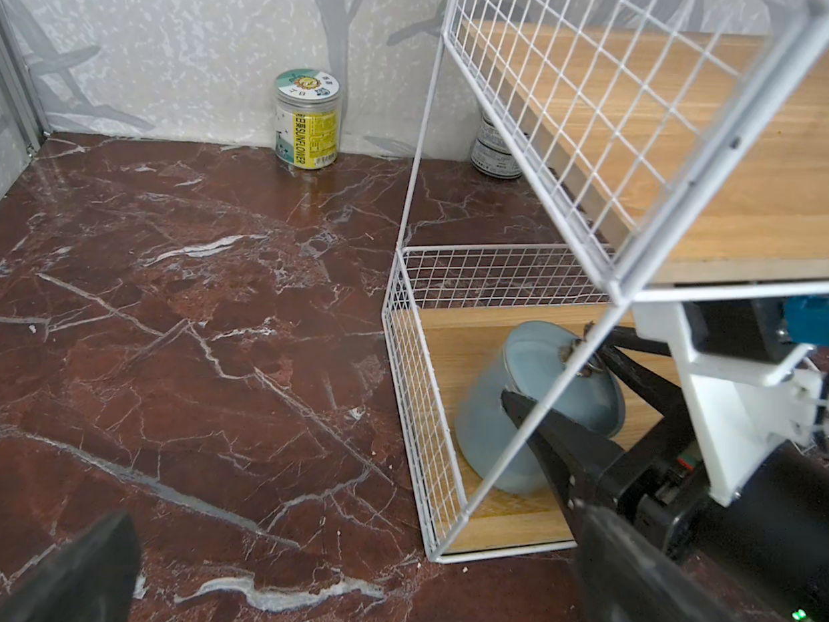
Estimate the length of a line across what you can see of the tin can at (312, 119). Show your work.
Actual size ≈ 7.3 cm
Edge pixels: (276, 119), (338, 119)
Size in the image = 338 - 276 = 62 px
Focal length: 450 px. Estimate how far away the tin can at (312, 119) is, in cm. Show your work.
Depth = focal length * actual size / size in the image = 450 * 7.3 / 62 = 53.0 cm
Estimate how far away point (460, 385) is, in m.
0.373
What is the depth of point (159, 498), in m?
0.304
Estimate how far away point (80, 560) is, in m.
0.079
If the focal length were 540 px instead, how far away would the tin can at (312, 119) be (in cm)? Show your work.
Depth = focal length * actual size / size in the image = 540 * 7.3 / 62 = 63.6 cm
